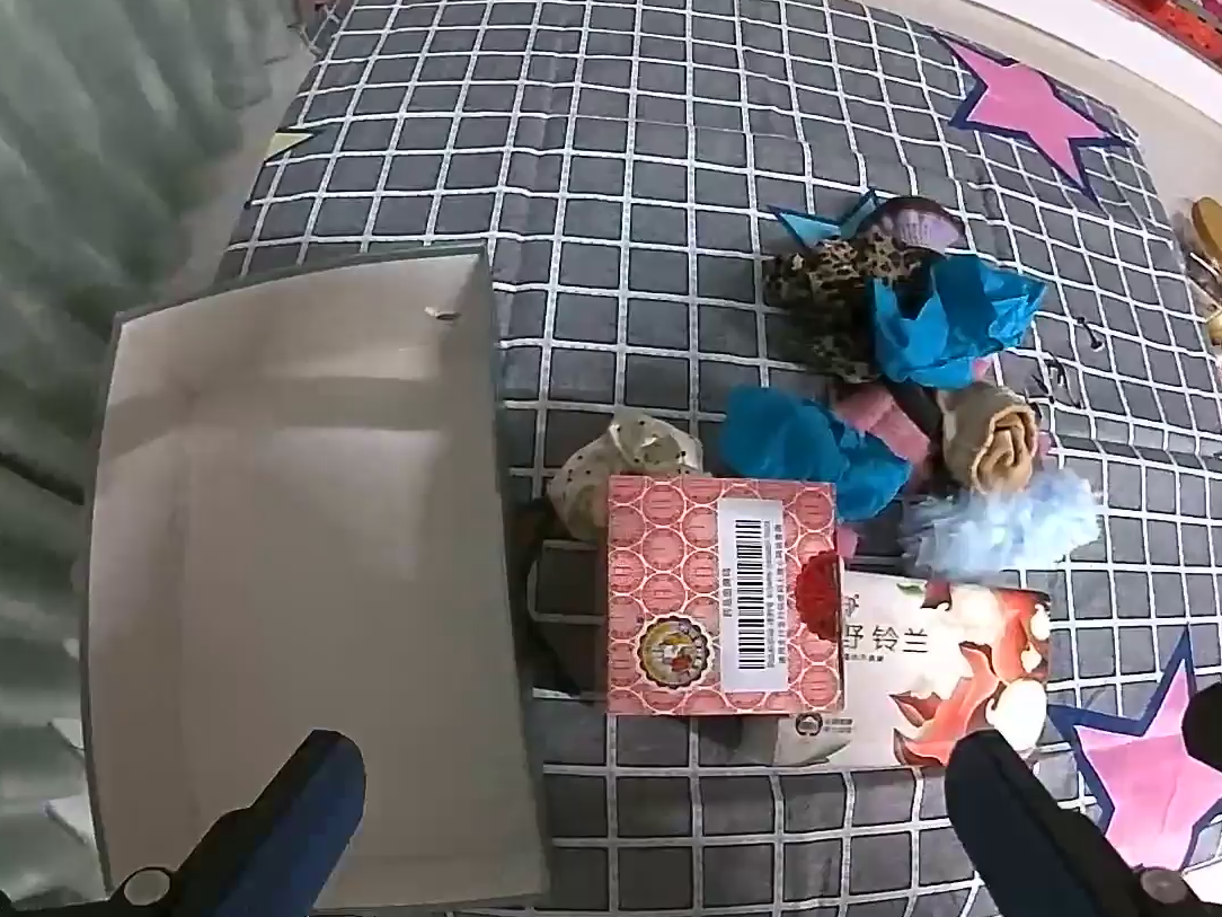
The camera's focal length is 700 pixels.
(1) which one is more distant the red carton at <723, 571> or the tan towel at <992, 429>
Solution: the tan towel
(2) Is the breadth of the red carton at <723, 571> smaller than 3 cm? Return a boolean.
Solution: false
